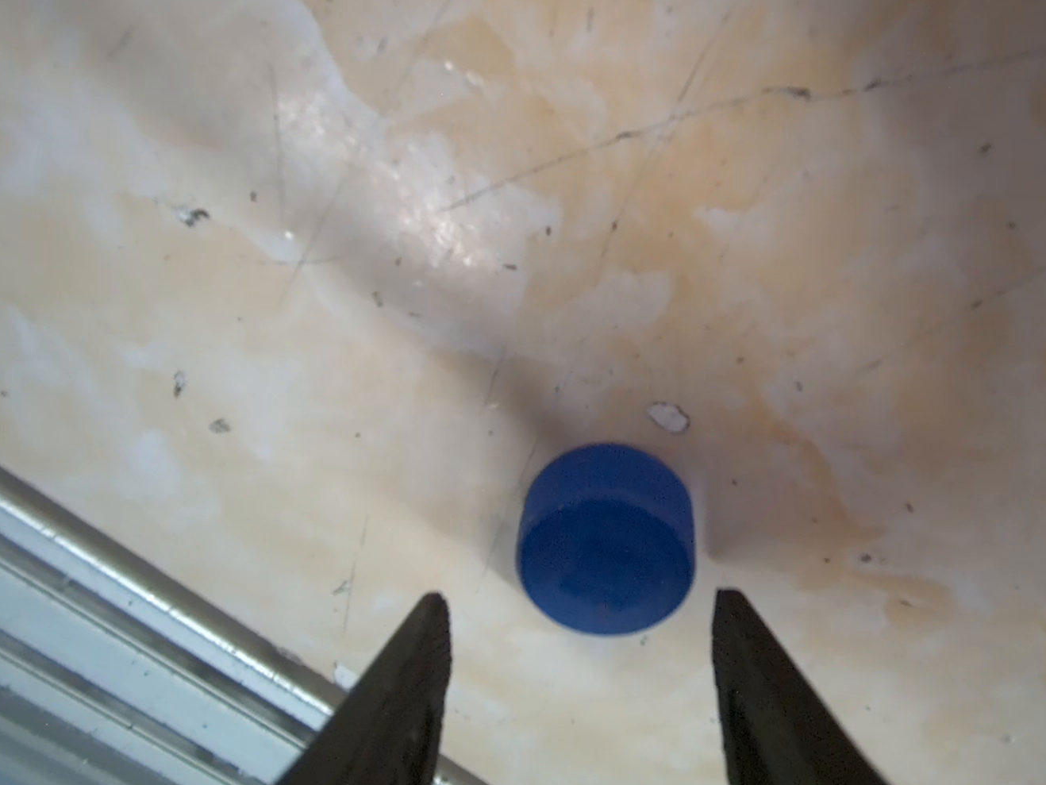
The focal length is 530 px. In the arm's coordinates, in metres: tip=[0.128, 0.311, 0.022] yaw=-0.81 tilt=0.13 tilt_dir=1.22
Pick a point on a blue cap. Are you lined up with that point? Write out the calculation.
Blue cap: at (609, 541)
Going straight down, the gripper lands at: (585, 632)
Error right in the image ≈ 0.004 m
Error up in the image ≈ 0.018 m
Image right, in the arm's axes = (cos(yaw), sin(yaw)) = (cos(-0.81), sin(-0.81)) = (0.689, -0.724)
Image up, in the arm's axes = (-sin(yaw), cos(yaw)) = (0.724, 0.689)
Move = error right * image right + error up * image up = 0.004 * (0.689, -0.724) + 0.018 * (0.724, 0.689) = (0.016, 0.010) m
New position = tip + move = (0.128, 0.311) + (0.016, 0.010) = (0.144, 0.321) m
Length of the move = sqrt(0.016^2 + 0.010^2) = 0.019 m
Lined up (within 0.02 m)? 0.019 < 0.02, so yes
